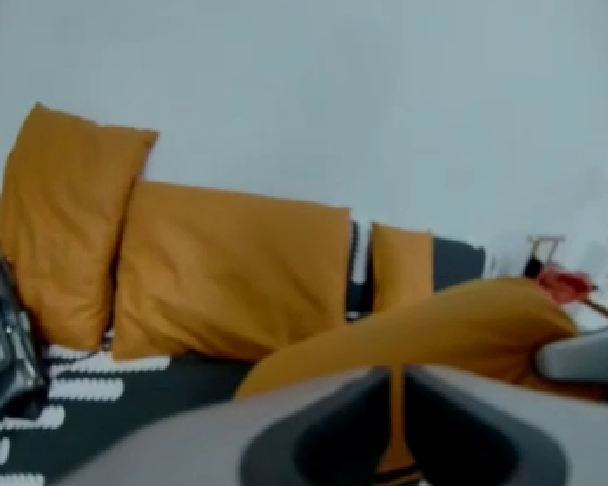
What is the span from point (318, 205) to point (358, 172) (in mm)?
169

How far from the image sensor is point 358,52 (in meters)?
0.581

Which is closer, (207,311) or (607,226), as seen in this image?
(207,311)

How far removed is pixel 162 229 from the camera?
0.541m

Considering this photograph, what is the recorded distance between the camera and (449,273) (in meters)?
0.791

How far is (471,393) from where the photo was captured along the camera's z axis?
66 mm

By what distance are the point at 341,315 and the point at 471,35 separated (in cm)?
88.2

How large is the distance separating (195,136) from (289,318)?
1.654ft

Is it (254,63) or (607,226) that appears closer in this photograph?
(254,63)

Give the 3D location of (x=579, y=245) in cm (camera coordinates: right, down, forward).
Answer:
(143.5, 2.1, 88.8)

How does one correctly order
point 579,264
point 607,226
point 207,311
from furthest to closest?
point 579,264, point 607,226, point 207,311

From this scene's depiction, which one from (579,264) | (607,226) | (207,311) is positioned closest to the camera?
(207,311)

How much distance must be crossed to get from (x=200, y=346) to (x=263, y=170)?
1.454 ft

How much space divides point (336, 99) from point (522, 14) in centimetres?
72.4

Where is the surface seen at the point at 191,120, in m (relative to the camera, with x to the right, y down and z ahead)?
(-0.296, -0.301, 0.645)

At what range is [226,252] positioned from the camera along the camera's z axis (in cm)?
55.5

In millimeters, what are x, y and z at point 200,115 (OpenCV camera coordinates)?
(-273, -313, 641)

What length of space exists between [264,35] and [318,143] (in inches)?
12.01

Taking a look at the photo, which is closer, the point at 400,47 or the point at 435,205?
the point at 400,47

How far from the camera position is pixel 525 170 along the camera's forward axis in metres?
0.723

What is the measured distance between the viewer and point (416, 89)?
0.619m

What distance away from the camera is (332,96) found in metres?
0.629

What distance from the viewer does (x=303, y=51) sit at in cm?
58.0
